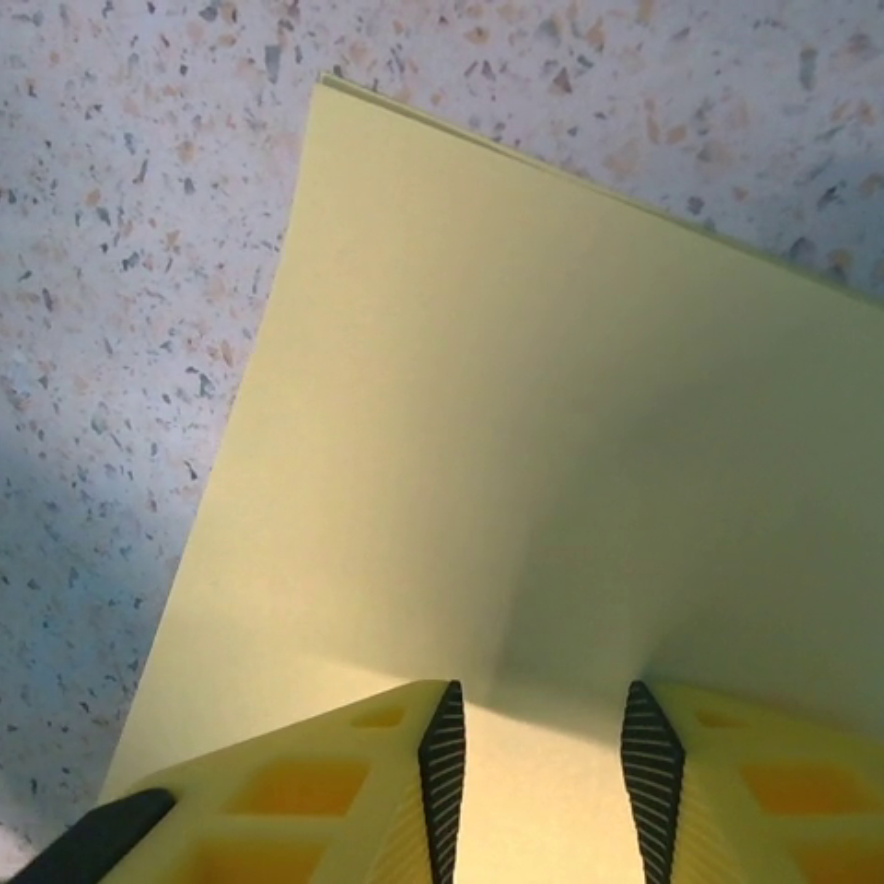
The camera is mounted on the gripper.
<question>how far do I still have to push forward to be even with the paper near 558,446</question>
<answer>Approximately 11 millimetres.</answer>
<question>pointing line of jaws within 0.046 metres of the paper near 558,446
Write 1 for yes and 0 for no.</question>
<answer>1</answer>
